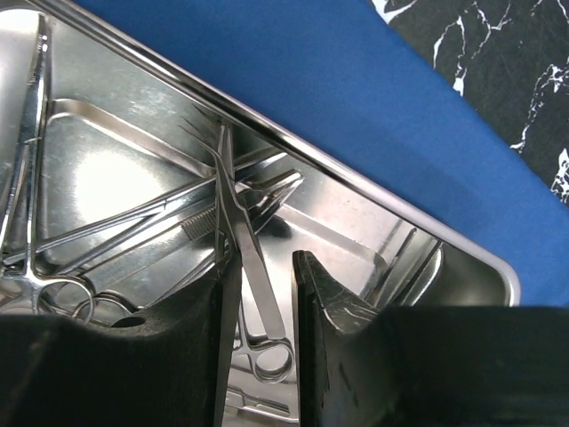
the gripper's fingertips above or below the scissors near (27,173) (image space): below
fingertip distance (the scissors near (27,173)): 100 millimetres
